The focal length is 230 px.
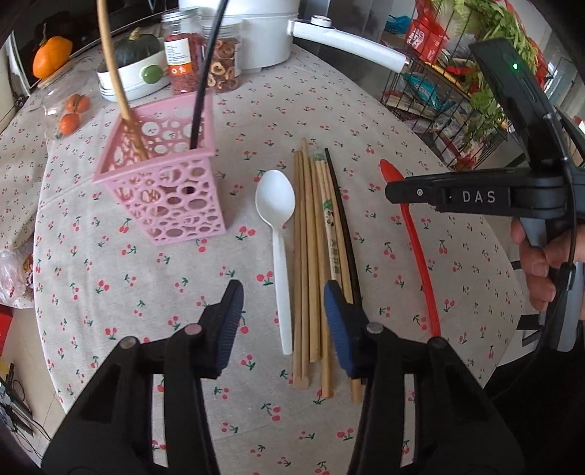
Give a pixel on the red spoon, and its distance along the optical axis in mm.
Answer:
(417, 249), 171 mm

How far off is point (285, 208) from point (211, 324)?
0.137 metres

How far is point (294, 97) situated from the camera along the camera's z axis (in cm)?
30.2

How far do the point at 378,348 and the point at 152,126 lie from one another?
21.4cm

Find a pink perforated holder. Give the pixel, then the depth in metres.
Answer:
(161, 183), 0.116 metres

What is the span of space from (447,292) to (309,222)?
163 mm

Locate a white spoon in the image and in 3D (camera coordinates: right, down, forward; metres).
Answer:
[278, 227], at (-0.004, -0.002, 0.195)

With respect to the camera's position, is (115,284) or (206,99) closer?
(206,99)

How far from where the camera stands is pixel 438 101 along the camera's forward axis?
32.3 centimetres

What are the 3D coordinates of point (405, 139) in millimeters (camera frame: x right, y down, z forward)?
(189, -139, 288)

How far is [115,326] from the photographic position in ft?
0.464

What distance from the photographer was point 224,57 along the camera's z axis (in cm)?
23.9

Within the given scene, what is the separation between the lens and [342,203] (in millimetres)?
216

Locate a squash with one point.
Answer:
(135, 50)

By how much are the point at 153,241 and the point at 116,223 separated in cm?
6.2

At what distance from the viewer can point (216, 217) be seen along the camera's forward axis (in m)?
0.169

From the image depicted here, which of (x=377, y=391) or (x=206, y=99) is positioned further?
(x=206, y=99)

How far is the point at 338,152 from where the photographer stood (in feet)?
0.841

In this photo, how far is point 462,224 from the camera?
8.78 inches

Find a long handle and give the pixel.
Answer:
(347,40)

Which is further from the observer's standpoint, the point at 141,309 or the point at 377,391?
the point at 141,309

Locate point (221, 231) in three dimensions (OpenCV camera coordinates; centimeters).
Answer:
(-5.2, 0.1, 18.7)
